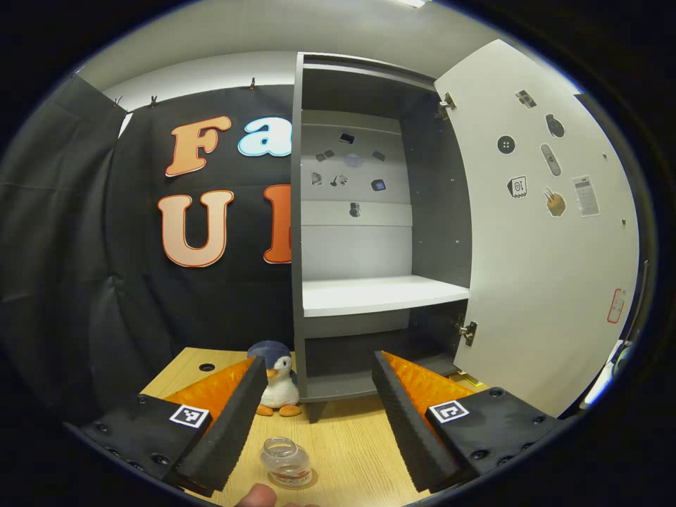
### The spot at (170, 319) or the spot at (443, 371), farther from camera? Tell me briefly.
The spot at (170, 319).

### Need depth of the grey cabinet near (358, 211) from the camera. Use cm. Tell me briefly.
63.1 cm or so.

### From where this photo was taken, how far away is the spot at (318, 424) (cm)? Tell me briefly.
It's 37.0 cm away.

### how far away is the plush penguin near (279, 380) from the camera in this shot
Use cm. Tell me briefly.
The depth is 41.0 cm.

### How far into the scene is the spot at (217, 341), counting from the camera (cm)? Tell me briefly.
Somewhere near 73.6 cm.

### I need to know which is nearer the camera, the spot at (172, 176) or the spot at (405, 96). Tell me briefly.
The spot at (405, 96) is closer.

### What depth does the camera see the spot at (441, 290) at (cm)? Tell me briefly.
I'd say 42.8 cm.

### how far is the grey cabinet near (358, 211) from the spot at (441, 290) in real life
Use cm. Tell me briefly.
33.9 cm

